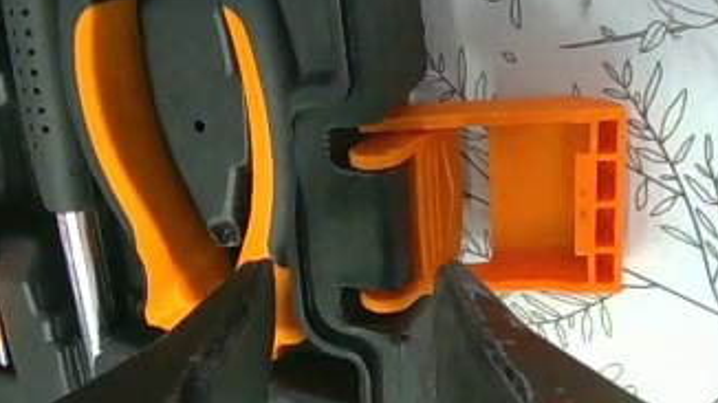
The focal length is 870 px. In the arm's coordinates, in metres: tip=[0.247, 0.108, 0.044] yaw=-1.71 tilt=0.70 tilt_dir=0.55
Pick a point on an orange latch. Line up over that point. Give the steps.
Orange latch: pixel (556, 148)
Spot straight below the gripper: (371, 259)
Error right in the picture ≈ 0.024 m
Error up in the picture ≈ 0.016 m
Picture right, in the arm's axes = (cos(yaw), sin(yaw)) = (cos(-1.71), sin(-1.71)) = (-0.139, -0.990)
Picture up, in the arm's axes = (-sin(yaw), cos(yaw)) = (0.990, -0.139)
Move = error right × picture right + error up × picture up = 0.024 × (-0.139, -0.990) + 0.016 × (0.990, -0.139) = (0.013, -0.026) m
Goal = tip + move = (0.247, 0.108) + (0.013, -0.026) = (0.260, 0.082) m
Length of the move = √(0.013² + (-0.026)²) = 0.029 m
Already lined up (within 0.02 m)? 0.029 ≥ 0.02, so no
